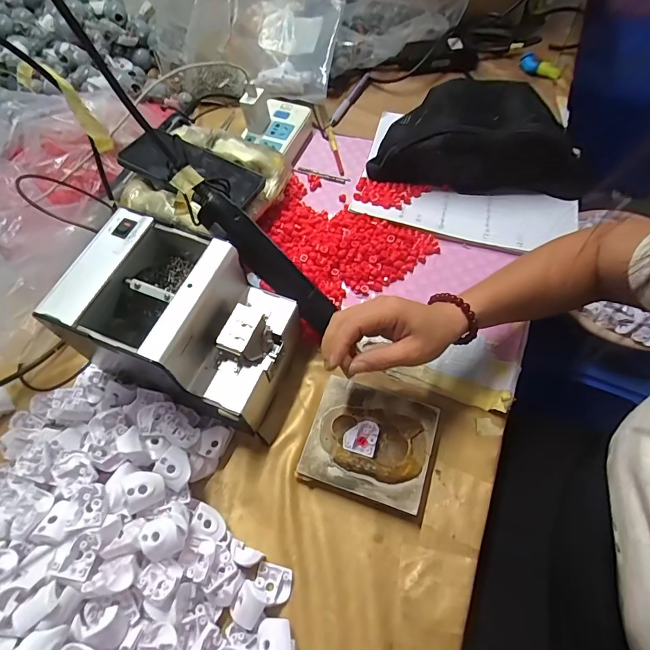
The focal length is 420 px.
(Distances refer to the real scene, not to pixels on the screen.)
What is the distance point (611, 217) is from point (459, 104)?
708 mm

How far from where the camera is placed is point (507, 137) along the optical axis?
0.582 m

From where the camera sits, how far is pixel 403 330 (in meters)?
0.350

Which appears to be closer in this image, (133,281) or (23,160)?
(133,281)

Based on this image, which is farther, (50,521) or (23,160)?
(23,160)

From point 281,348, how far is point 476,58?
0.765 meters

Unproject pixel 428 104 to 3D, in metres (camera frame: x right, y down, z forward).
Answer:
(0.145, -0.309, 0.590)

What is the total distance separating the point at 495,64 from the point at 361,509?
0.874 meters

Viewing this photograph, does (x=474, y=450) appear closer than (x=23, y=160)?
Yes

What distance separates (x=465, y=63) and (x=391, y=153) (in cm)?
41.0

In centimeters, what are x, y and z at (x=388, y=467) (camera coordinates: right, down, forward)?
(5.9, 13.4, 39.5)

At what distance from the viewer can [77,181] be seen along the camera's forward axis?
56.9 cm

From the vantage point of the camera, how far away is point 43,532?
13.35 inches

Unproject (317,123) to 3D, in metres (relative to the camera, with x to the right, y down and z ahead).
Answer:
(-0.013, -0.342, 0.715)

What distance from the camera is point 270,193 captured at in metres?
0.565

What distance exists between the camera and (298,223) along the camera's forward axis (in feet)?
1.868

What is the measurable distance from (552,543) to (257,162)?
0.569m

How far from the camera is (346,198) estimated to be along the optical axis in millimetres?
608

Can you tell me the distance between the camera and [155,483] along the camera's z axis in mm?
368

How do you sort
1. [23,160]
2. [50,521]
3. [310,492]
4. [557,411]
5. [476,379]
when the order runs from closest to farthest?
[50,521], [310,492], [476,379], [23,160], [557,411]

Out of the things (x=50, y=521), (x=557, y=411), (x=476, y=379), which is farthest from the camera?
(x=557, y=411)

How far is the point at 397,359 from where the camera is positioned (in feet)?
1.142

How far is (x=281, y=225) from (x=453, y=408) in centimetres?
32.0
